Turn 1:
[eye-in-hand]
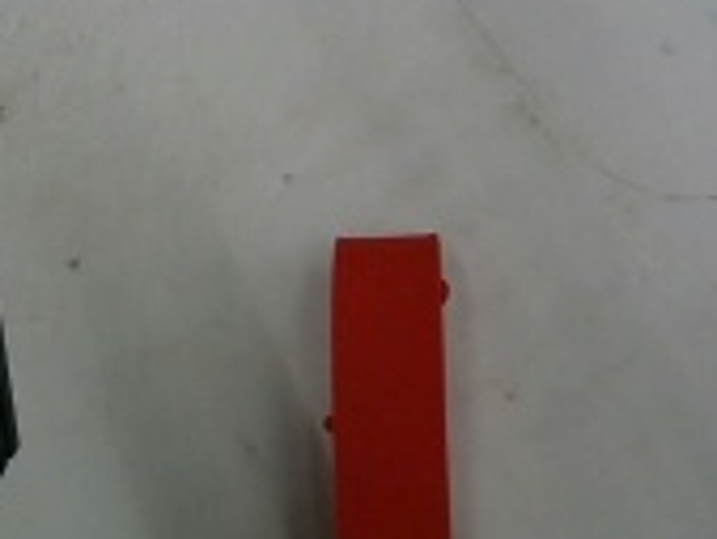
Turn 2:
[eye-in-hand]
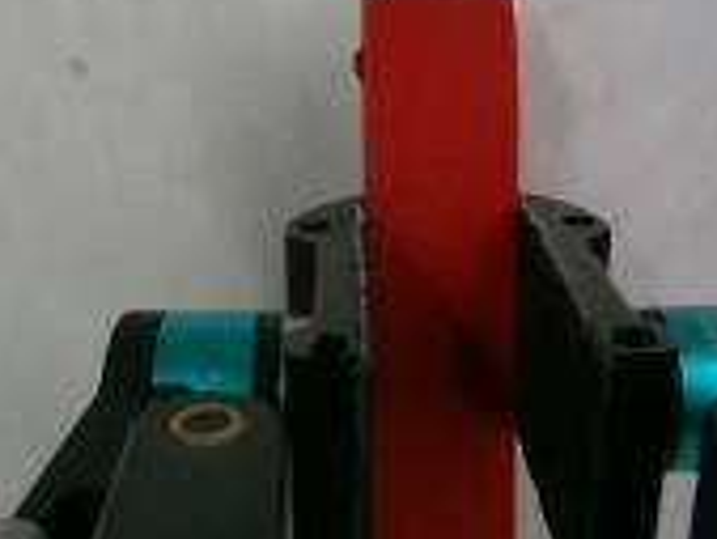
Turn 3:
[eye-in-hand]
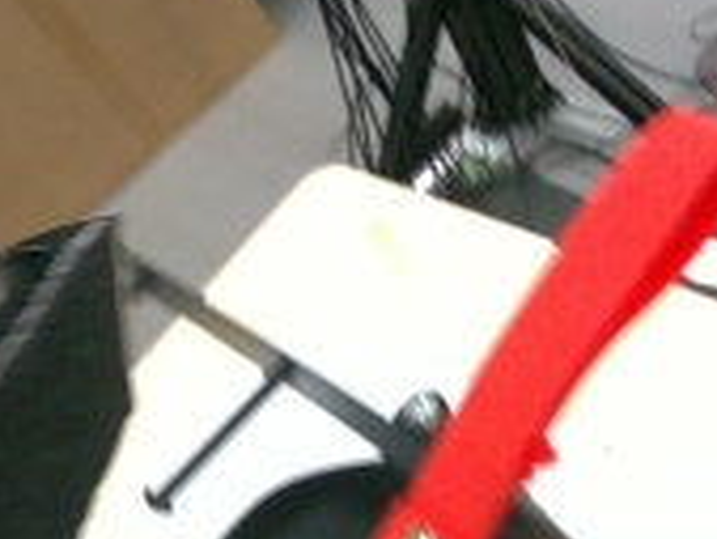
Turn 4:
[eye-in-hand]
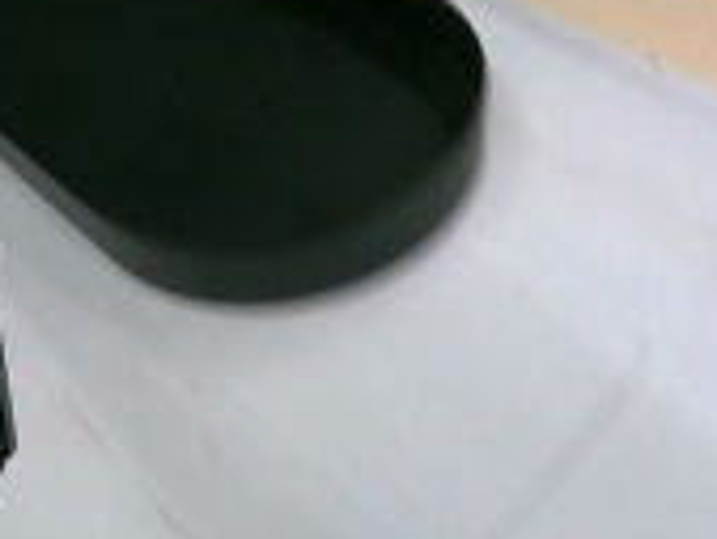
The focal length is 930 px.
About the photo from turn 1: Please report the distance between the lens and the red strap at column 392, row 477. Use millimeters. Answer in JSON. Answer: {"answer_mm": 130}
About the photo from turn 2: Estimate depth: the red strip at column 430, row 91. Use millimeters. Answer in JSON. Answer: {"answer_mm": 92}
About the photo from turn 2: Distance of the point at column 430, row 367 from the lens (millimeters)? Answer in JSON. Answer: {"answer_mm": 95}
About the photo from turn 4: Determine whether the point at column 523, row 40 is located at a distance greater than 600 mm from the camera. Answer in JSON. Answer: {"answer": false}
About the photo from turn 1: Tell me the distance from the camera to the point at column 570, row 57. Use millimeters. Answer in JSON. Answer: {"answer_mm": 160}
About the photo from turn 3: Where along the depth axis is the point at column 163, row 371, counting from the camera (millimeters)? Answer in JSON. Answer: {"answer_mm": 540}
